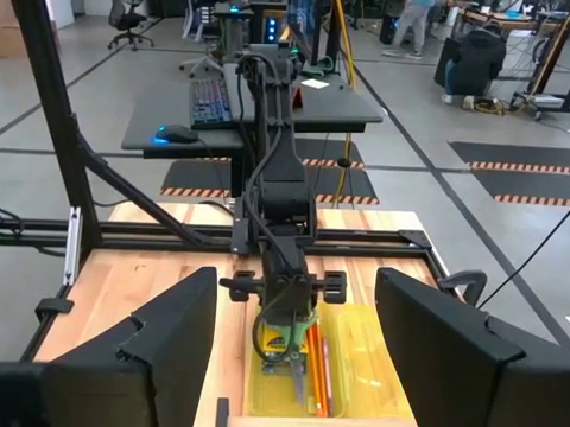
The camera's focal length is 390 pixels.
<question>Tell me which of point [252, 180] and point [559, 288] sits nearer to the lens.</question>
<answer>point [252, 180]</answer>
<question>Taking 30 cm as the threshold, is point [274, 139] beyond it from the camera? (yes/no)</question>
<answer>Yes</answer>
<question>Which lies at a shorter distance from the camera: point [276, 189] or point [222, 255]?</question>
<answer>point [276, 189]</answer>
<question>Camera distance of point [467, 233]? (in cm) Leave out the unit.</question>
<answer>244.8</answer>
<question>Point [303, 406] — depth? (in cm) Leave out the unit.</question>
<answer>56.4</answer>
